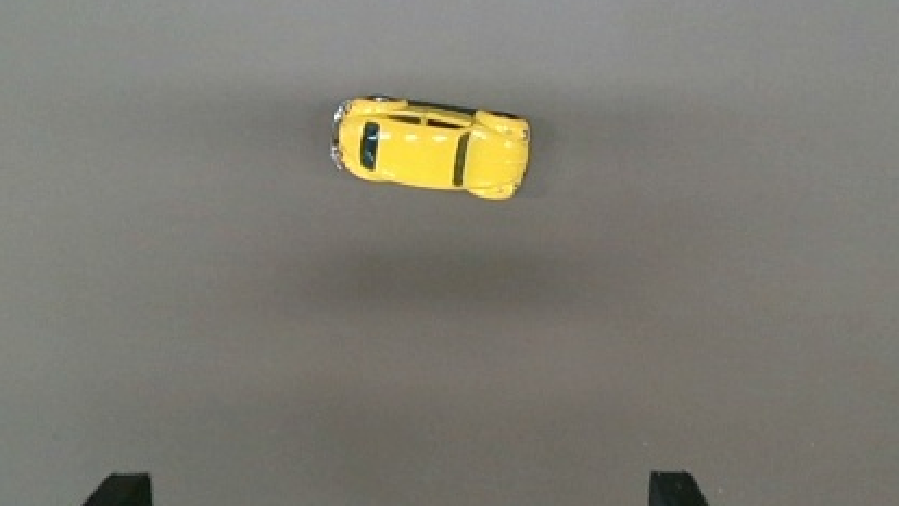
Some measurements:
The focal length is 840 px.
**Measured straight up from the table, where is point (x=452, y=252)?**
0 mm

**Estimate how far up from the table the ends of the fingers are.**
326 mm

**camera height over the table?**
468 mm

